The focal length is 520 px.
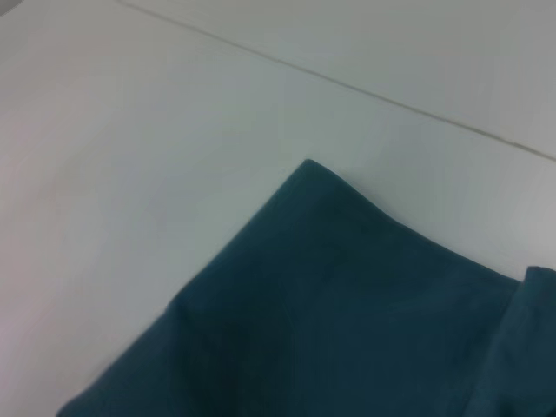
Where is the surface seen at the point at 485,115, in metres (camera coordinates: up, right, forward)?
(0.068, 0.146, 0.383)

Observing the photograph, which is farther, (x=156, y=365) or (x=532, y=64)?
(x=532, y=64)

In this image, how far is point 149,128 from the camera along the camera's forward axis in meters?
0.461

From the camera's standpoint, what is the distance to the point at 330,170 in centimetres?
38.5

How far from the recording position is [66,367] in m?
0.341

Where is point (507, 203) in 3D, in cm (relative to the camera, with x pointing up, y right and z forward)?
(0.4, 14.2, 33.6)

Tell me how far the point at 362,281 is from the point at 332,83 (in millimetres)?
188

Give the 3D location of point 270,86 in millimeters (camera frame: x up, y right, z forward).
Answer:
(107, -11, 456)

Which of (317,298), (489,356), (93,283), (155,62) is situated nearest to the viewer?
(489,356)

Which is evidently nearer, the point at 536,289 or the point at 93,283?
the point at 536,289

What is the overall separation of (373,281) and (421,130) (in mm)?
129

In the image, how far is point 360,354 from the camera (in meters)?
0.299

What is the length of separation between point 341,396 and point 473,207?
14.7 centimetres

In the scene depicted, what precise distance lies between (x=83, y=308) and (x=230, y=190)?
0.432 feet

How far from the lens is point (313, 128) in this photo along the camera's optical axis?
1.362 ft

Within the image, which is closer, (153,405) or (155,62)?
(153,405)

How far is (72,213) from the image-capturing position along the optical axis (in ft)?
1.382

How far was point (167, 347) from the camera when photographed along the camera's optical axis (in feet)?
1.052

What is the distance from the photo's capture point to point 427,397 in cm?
27.7

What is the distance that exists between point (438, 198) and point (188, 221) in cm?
17.7

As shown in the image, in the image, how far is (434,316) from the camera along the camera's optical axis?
0.992 ft

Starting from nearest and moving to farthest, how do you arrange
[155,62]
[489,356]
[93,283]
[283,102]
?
[489,356], [93,283], [283,102], [155,62]

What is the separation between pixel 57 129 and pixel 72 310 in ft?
0.650
